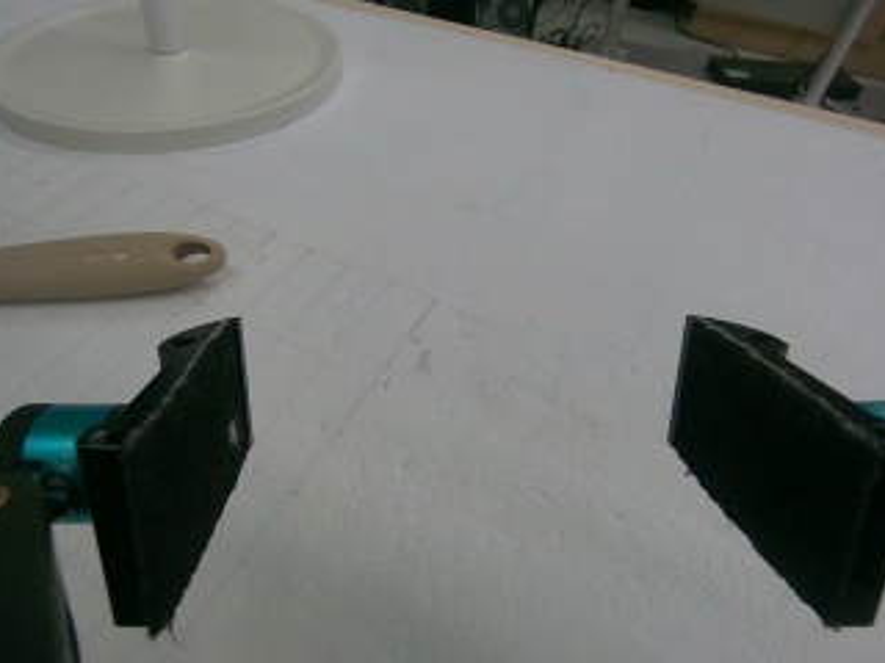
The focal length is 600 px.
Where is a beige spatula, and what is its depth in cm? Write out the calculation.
Position in the image: (131, 263)
Opposite edges: (16, 247), (20, 300)
Apparent size = sqrt((20 - 16)**2 + (300 - 247)**2) = 53 px
Real size ~ 1.9 cm
Distance = focal length * real size / apparent size = 600 * 1.9 / 53 = 21.5 cm
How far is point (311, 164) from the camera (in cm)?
29.8
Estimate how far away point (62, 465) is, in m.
0.07
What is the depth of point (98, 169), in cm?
28.7
